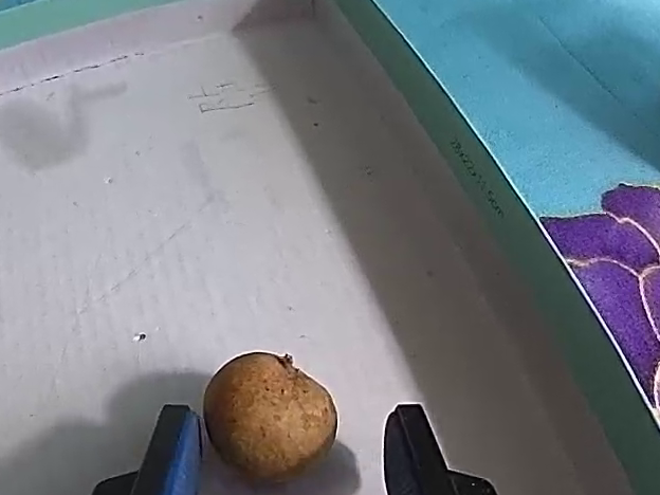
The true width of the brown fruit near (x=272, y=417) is 2.7 cm.
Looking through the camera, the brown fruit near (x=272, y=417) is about 12.1 cm away.
